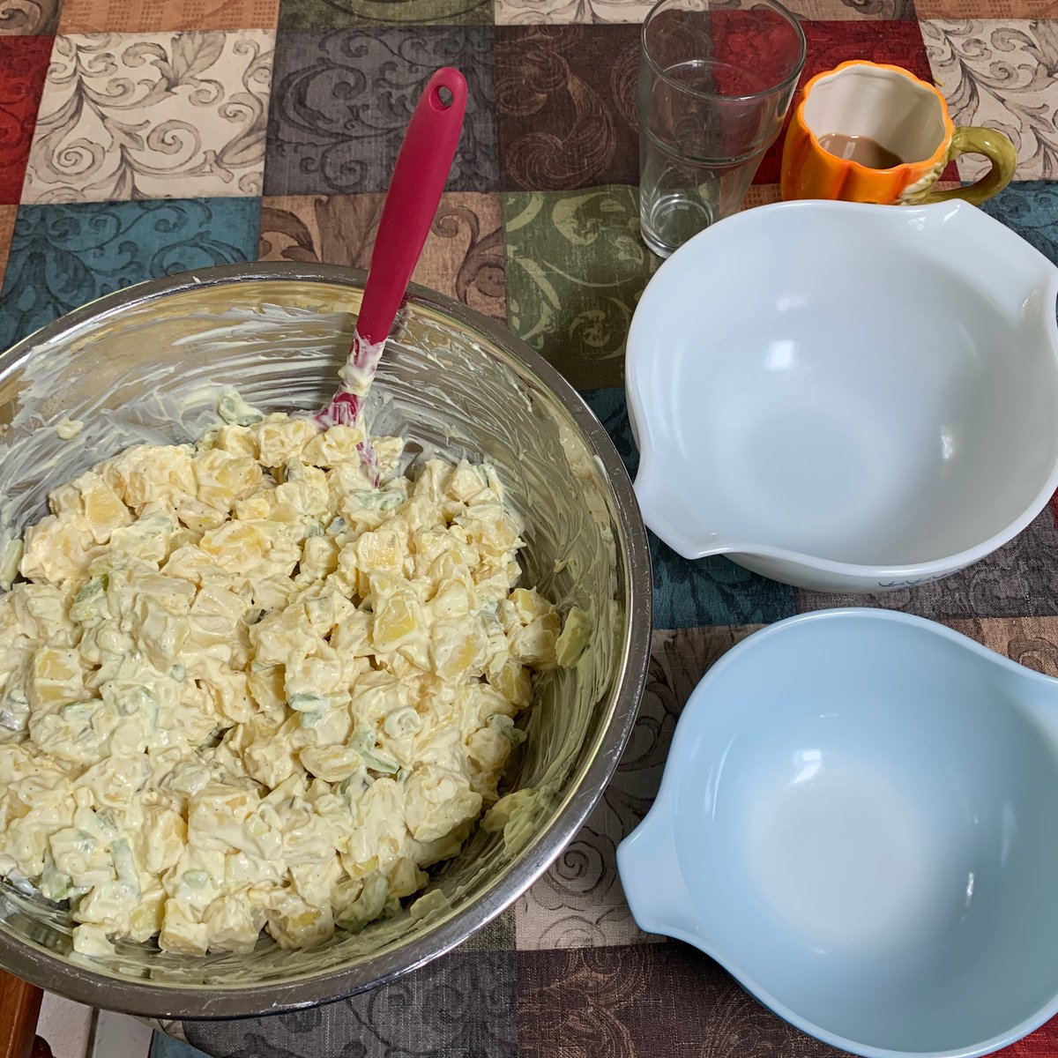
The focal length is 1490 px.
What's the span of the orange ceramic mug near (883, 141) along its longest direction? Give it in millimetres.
around 140 millimetres
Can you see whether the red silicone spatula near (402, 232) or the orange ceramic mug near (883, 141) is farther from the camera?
The orange ceramic mug is farther.
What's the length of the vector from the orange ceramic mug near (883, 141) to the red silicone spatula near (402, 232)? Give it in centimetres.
About 36.4 centimetres.
